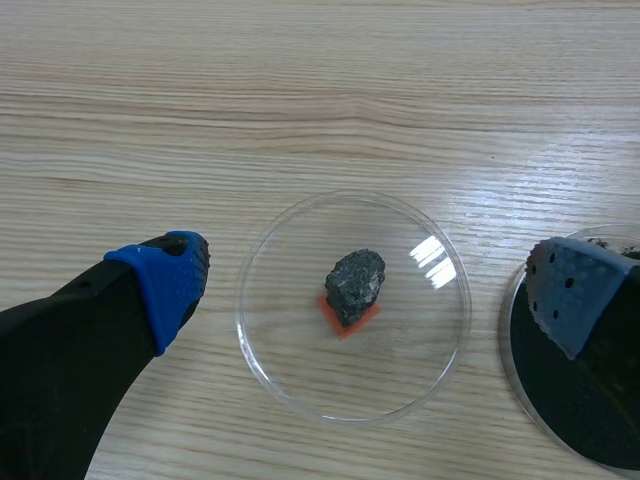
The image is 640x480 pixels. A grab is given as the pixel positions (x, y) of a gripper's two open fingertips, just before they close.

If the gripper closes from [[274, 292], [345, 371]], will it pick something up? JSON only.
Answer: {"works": false, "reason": "misses"}

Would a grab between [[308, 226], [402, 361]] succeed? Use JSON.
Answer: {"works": true}

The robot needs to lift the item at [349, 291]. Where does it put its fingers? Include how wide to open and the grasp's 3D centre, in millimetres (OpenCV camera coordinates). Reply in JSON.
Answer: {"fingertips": [[321, 249], [393, 325]], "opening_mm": 43, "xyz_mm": [14, 16, 162]}

